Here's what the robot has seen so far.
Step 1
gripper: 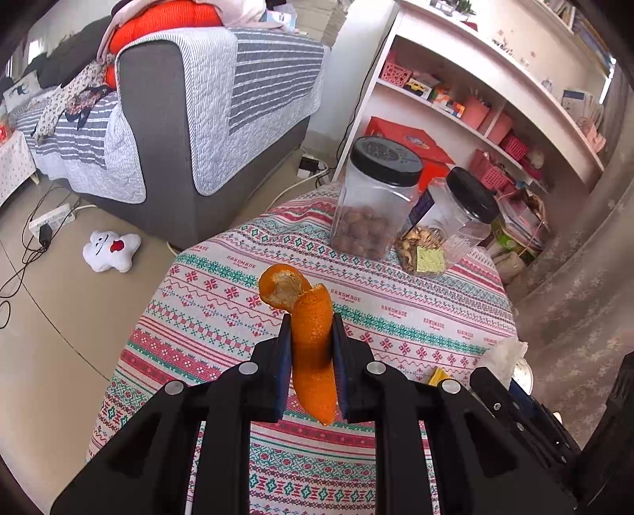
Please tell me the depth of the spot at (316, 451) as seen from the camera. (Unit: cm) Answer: 18.9
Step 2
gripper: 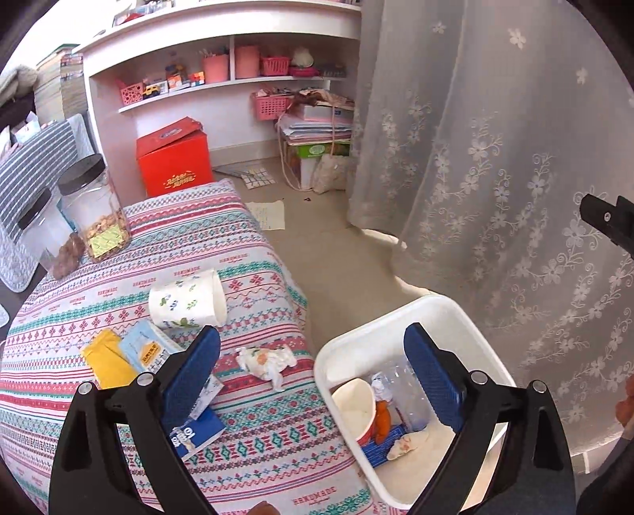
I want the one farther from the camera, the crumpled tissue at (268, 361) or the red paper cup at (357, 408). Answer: red paper cup
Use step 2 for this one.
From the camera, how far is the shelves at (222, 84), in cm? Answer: 71.5
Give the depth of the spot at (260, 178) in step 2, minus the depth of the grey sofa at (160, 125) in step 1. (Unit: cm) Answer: 73.8
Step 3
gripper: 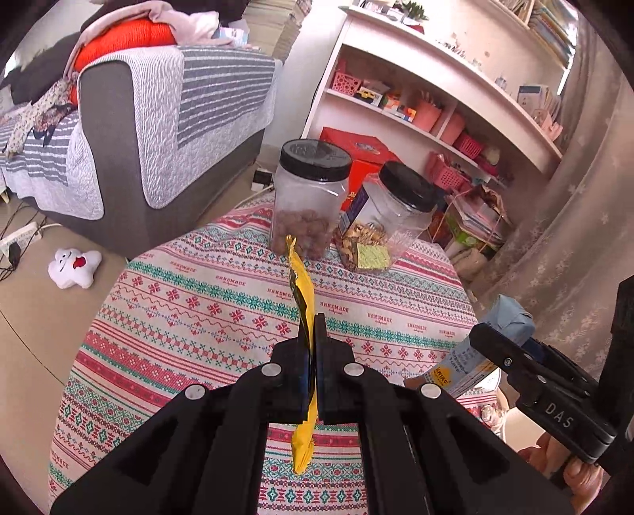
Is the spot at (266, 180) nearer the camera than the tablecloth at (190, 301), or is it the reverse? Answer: tablecloth at (190, 301)
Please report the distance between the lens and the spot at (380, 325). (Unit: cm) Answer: 33.0
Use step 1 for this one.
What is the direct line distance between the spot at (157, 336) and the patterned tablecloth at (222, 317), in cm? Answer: 7.9
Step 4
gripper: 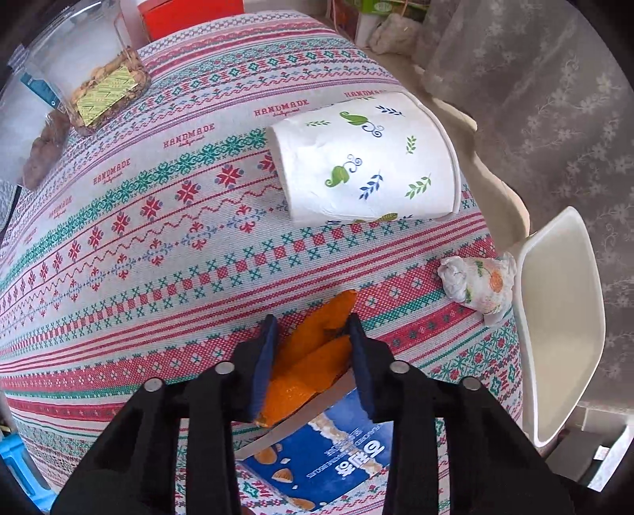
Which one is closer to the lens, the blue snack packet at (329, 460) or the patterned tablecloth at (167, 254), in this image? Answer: blue snack packet
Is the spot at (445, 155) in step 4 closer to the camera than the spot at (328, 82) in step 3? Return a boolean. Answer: True
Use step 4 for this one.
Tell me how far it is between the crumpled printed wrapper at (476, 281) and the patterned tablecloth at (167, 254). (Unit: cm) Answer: 17.3
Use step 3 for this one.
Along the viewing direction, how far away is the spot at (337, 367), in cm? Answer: 8.3
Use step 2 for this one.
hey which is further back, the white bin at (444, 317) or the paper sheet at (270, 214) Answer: paper sheet
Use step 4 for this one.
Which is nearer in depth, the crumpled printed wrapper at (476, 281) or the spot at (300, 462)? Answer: spot at (300, 462)
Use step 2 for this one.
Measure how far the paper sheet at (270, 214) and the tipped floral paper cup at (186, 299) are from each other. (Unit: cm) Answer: 66.1
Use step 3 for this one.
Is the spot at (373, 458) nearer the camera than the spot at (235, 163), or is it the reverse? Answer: spot at (373, 458)
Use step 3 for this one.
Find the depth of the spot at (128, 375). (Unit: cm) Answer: 17.8
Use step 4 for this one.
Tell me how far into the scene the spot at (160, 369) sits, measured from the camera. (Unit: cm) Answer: 11.0
